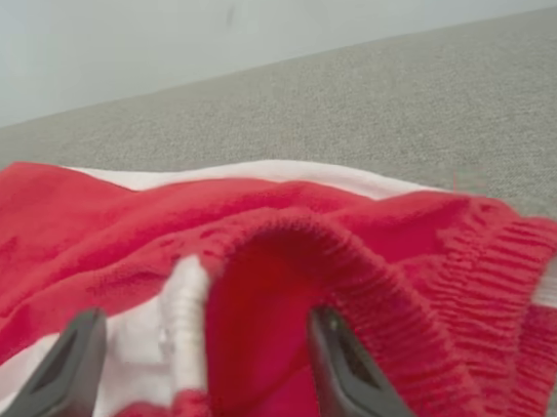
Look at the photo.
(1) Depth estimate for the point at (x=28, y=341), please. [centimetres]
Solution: About 12.7 cm.
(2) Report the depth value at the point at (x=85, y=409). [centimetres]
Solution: 8.2 cm from the camera.
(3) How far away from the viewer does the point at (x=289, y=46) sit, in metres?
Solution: It's 0.513 m away.
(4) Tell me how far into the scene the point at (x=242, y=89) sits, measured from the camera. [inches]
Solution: About 12.1 in from the camera.
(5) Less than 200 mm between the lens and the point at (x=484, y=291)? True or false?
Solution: True
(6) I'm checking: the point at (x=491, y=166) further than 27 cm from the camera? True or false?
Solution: False
